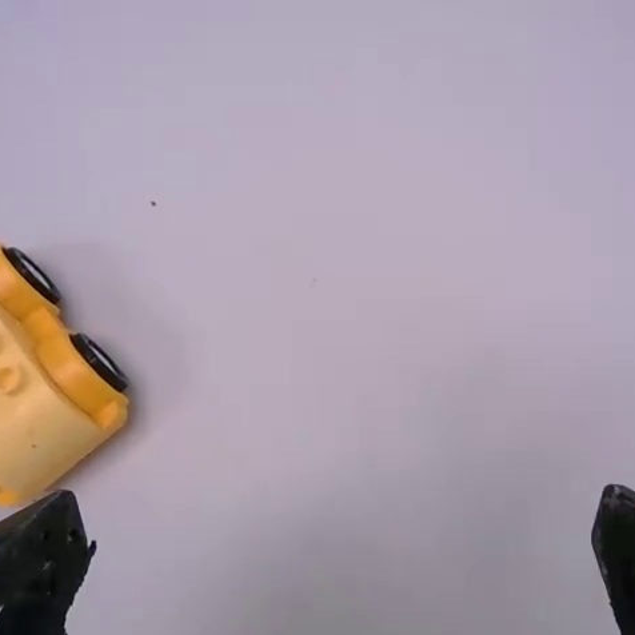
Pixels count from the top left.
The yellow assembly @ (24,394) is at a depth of 6 inches.
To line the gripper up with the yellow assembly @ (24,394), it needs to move 4 inches to the left.
